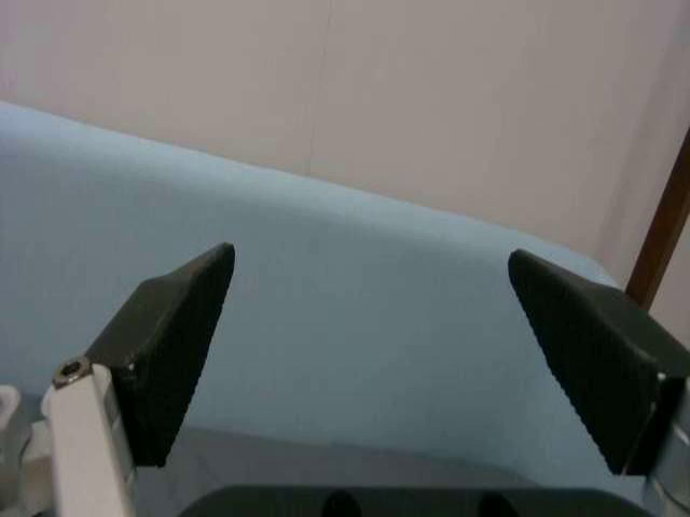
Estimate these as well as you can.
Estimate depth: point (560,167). 0.781 meters.
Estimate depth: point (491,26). 0.682 meters.
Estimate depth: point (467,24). 0.680 meters.
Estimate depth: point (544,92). 0.732 meters.
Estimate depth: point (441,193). 0.783 meters.
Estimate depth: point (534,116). 0.741 meters.
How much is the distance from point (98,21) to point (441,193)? 0.708 meters.
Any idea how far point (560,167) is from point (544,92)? 0.135 meters.
